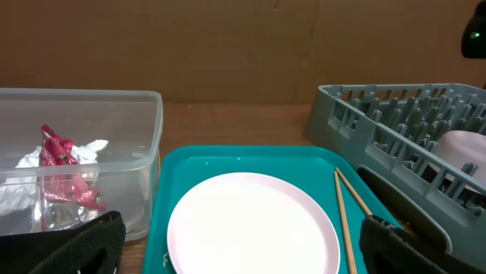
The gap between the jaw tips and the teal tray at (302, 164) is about 13.5 inches.
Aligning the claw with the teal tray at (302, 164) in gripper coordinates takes 3.9 inches to the right and 6.1 inches down.
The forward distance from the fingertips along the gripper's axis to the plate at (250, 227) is 5.7 inches.
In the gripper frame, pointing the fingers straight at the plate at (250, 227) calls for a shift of 0.3 inches to the right and 6.0 inches down.
